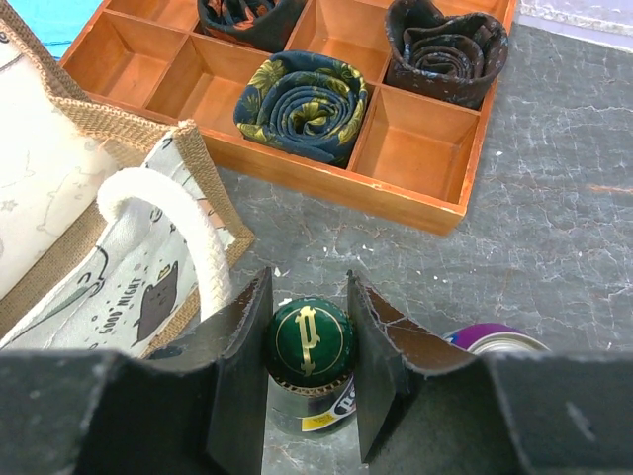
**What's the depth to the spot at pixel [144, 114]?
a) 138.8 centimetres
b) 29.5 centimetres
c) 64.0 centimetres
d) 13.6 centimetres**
b) 29.5 centimetres

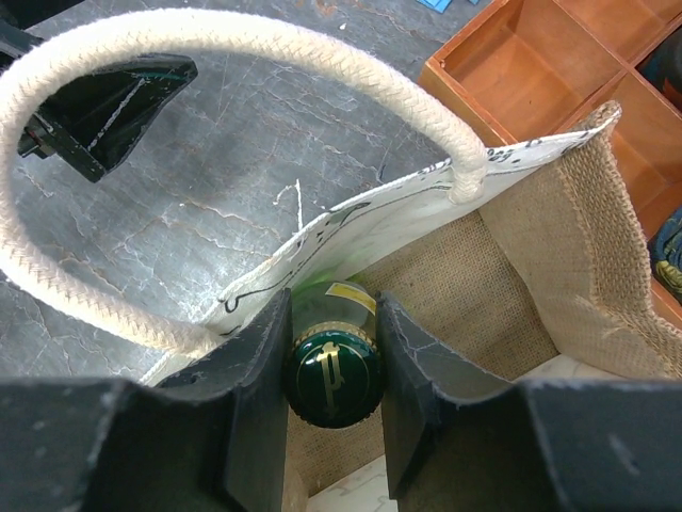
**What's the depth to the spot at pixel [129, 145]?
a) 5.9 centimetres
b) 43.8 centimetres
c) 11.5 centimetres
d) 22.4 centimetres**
d) 22.4 centimetres

